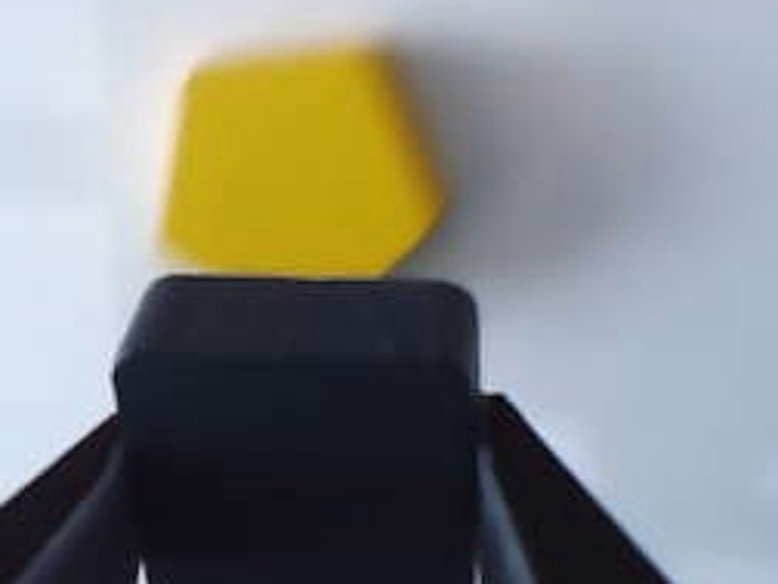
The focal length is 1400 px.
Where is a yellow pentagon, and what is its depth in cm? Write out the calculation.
Location: (304, 174)
Opposite edges: (174, 160), (430, 160)
Size in pixels = 430 - 174 = 256 px
Real size ≈ 3.0 cm
Distance = focal length * real size / size in pixels = 1400 * 3.0 / 256 = 16.4 cm
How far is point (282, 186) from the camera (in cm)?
16.4
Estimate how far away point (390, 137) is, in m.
0.165
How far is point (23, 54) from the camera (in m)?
0.180
